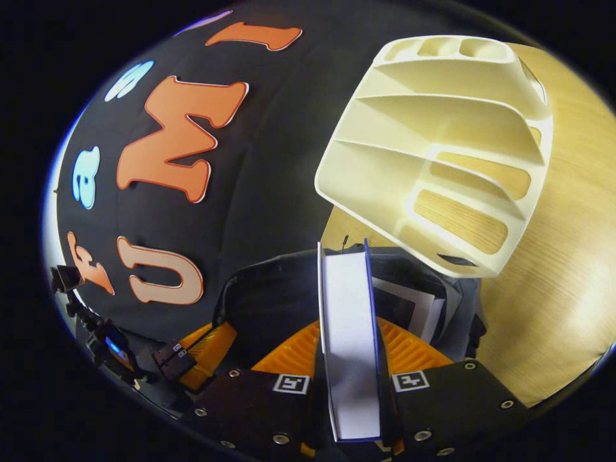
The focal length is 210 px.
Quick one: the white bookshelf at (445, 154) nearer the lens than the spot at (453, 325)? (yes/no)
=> no
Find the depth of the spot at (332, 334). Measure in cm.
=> 11 cm
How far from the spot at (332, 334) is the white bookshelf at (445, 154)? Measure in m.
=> 0.33 m
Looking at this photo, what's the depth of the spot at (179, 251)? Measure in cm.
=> 51 cm
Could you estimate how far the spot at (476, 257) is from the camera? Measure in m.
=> 0.19 m
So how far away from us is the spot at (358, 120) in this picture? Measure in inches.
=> 10 in
